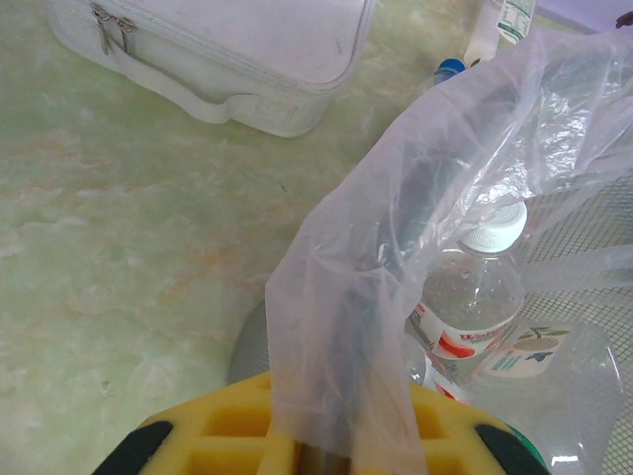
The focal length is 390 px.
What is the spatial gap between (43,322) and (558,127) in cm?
33.7

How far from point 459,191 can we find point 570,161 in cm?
6.7

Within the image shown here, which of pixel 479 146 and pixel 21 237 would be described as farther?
pixel 21 237

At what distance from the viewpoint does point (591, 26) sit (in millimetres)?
620

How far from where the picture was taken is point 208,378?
31.4cm

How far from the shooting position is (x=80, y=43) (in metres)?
0.313

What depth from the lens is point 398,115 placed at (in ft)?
1.437

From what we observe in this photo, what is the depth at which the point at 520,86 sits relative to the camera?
0.340 feet

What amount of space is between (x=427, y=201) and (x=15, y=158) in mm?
342

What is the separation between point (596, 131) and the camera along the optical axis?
128mm

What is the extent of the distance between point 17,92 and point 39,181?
3.04 inches

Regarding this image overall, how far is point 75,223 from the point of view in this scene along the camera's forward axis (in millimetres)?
305

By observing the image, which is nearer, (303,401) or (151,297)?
(303,401)

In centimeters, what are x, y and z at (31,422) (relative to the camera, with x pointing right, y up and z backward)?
(-20.0, -12.9, -27.0)

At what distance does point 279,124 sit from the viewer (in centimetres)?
35.5

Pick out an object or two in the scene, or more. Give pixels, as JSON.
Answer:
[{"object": "red-and-white label", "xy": [457, 339]}, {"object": "crinkly clear bag", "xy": [396, 228]}]

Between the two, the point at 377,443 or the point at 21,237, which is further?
the point at 21,237

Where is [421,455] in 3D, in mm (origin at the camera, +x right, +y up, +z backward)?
(15, -32, -57)
